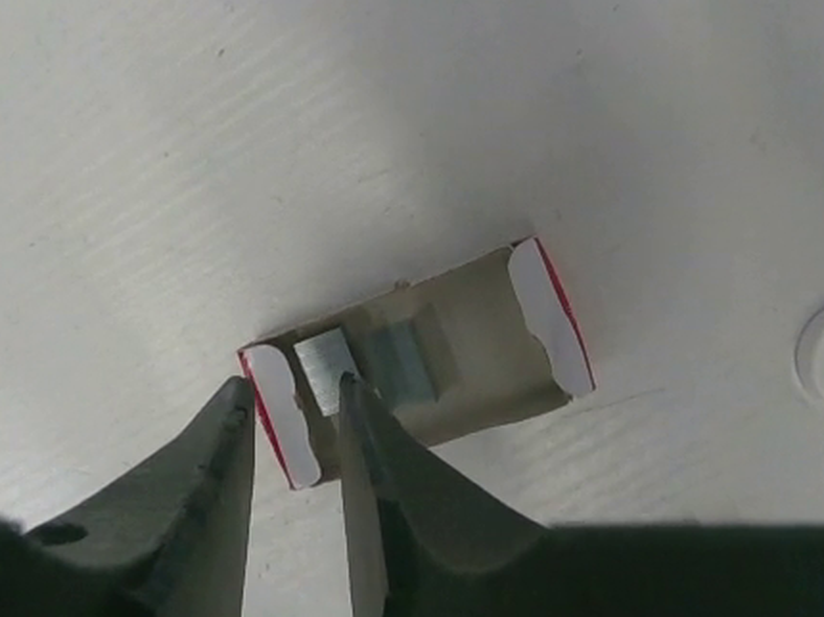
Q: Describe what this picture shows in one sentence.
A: A two-fingered gripper is above an open cardboard box with white end flaps and red edges, which holds a shiny silver block.
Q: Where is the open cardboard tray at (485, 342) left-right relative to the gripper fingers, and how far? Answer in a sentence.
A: For the fingers to line up with the open cardboard tray at (485, 342), the hand should shift 4.4 centimetres to the right.
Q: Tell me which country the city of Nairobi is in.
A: Kenya
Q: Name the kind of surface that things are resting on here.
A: A plain, pale grey-white surface
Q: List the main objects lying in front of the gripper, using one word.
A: Box
